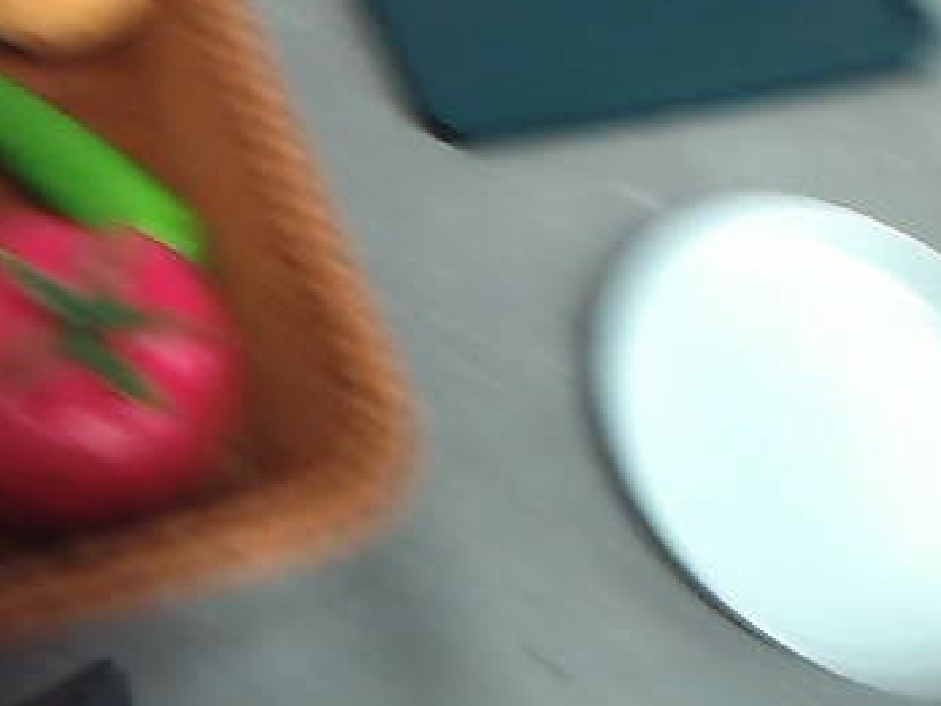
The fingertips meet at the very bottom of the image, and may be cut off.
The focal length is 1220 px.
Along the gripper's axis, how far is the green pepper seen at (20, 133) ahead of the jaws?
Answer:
About 0.256 m.
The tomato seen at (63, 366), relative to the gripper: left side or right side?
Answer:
Left.
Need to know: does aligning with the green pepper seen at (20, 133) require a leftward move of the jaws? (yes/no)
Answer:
Yes.
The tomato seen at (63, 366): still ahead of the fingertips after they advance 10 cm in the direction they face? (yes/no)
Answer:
Yes.
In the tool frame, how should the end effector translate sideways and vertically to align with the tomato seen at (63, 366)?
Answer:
0.124 m to the left, 0.024 m down.
